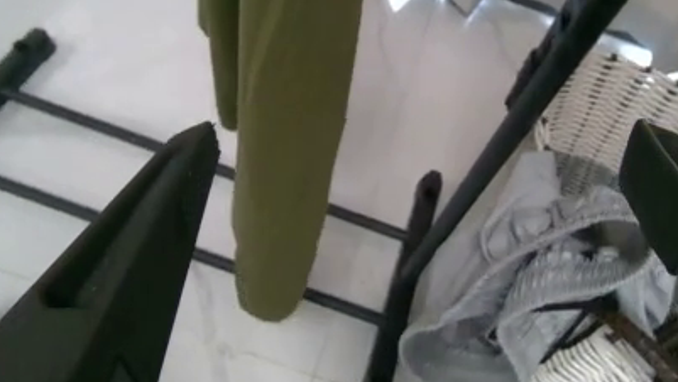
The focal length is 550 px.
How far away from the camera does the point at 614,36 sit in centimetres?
119.3

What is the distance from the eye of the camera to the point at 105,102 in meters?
0.951

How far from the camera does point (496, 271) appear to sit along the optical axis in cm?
36.5

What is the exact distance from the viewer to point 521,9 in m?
1.206

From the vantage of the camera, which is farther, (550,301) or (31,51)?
(31,51)

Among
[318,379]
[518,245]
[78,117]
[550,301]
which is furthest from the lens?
[78,117]

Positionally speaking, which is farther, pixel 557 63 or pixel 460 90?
pixel 460 90

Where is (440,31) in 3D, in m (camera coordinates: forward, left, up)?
(1.148, -0.220, 0.346)

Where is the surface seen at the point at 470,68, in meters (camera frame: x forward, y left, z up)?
(1.104, -0.275, 0.256)

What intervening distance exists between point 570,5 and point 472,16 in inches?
32.60

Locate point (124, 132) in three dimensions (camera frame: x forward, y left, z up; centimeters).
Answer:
(92.1, 35.3, 9.8)

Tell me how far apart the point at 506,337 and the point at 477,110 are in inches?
29.59

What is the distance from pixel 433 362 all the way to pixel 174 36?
82.1 cm

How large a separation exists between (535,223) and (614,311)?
0.076m

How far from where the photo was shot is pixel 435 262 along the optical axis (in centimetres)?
50.8

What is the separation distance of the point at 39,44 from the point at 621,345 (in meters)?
0.982

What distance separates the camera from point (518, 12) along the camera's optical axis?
3.938ft

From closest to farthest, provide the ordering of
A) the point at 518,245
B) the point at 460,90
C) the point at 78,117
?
the point at 518,245
the point at 78,117
the point at 460,90

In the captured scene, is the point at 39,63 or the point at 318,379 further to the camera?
the point at 39,63

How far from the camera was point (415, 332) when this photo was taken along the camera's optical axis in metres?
0.451

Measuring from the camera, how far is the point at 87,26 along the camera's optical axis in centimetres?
102.1

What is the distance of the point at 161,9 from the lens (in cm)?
106.8

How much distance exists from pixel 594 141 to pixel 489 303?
14.09 inches
